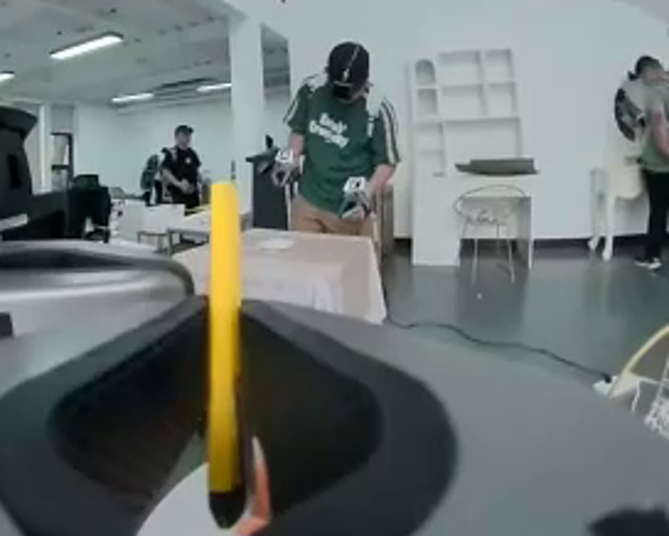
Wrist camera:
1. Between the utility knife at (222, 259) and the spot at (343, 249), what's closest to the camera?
The utility knife at (222, 259) sits closer.
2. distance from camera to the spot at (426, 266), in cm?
I'd say 322.8 cm.
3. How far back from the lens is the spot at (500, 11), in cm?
Estimated at 277.9 cm.
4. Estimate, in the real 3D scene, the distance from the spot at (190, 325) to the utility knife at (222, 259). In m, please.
About 0.022 m, straight-line.
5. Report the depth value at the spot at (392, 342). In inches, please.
That's 3.7 in.
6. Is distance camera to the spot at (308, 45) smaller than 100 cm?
no
